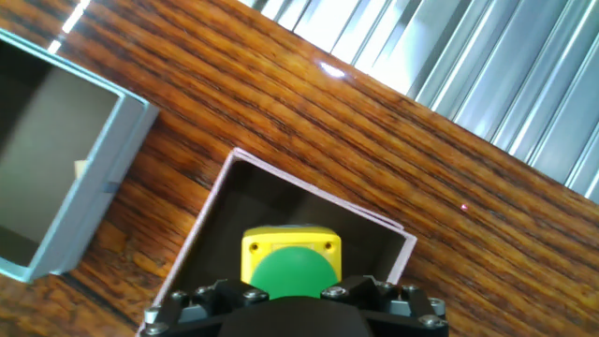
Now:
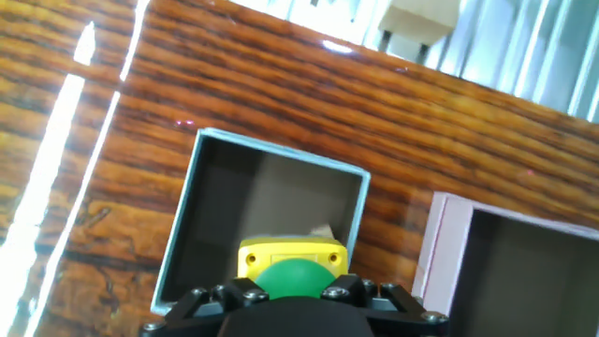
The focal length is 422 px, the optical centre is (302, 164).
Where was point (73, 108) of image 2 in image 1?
out of view
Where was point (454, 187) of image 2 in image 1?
[263, 150]
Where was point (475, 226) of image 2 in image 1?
[276, 197]
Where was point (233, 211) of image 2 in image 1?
[4, 123]
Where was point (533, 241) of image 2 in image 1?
[336, 227]
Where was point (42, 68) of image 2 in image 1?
out of view
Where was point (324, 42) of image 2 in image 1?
out of view
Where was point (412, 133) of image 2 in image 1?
[231, 82]
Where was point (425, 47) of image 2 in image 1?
out of view
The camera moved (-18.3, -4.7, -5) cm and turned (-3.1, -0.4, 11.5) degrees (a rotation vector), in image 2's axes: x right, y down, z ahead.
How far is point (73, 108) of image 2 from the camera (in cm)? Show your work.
Match in image 1: out of view, so can't triangulate
Estimated depth ≈ 40.6 cm
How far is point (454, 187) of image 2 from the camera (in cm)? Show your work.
Match in image 1: (263, 150)
Lens distortion: small
Without the rotation = (263, 150) rotated by (3.1, 0.4, -11.5) degrees = (262, 135)
Shift in x = 262 - 454 = -192 px
Pixels from centre = 262 - 302 = -40 px
Depth = (focal length × move right - pixels from centre × move ahead) / shift = (422 × (-18.3) - (-40) × (-5)) / (-192) = (-7722.6 - 200) / (-192) = -7922.6 / (-192) = 41.3 cm
